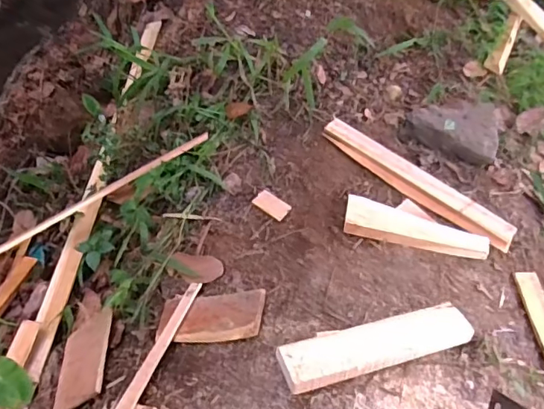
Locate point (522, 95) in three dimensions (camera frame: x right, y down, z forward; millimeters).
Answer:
(545, -236, 1106)

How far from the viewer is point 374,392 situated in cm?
70.3

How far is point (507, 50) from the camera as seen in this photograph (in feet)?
3.744

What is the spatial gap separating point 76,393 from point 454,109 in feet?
2.809

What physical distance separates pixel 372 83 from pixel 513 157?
0.328 metres

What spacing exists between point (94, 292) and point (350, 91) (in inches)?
27.06

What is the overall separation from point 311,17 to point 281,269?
0.633m

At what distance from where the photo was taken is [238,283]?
87.3 cm

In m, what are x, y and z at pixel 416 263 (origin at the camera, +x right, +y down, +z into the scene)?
(0.244, 0.099, 0.858)

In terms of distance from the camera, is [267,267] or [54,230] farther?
[54,230]

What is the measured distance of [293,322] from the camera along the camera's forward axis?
800mm

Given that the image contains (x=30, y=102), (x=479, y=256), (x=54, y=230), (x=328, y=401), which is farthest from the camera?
(x=30, y=102)

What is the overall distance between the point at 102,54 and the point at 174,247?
1129 mm

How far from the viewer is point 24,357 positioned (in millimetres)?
936

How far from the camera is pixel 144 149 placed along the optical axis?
3.754ft

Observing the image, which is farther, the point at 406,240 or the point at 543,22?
the point at 543,22

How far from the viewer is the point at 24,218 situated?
1.363 metres

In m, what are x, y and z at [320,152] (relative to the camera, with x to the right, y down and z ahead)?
(0.096, -0.103, 1.013)

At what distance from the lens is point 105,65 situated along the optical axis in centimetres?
177.4

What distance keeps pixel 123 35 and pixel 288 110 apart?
1.011m

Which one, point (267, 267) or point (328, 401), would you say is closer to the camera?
point (328, 401)

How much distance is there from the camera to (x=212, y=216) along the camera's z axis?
98.4 centimetres

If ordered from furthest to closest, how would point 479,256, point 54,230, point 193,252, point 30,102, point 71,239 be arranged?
point 30,102 → point 54,230 → point 71,239 → point 193,252 → point 479,256
